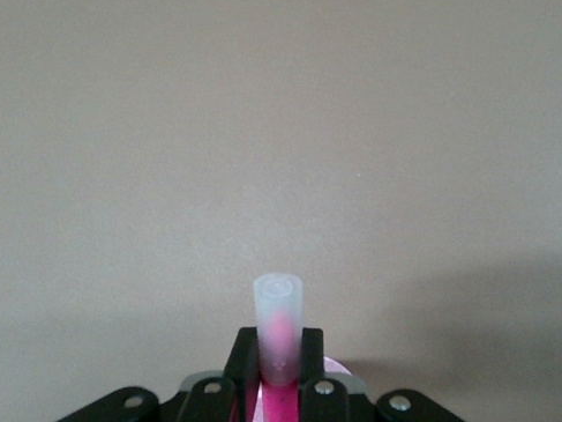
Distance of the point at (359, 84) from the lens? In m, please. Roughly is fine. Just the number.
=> 0.32
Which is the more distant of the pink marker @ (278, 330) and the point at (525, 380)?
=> point at (525, 380)
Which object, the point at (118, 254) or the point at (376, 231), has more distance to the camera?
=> point at (118, 254)
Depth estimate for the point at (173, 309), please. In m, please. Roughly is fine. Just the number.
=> 0.34
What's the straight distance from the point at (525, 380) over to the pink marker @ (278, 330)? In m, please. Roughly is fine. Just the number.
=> 0.21
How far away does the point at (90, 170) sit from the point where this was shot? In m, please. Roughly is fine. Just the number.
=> 0.37
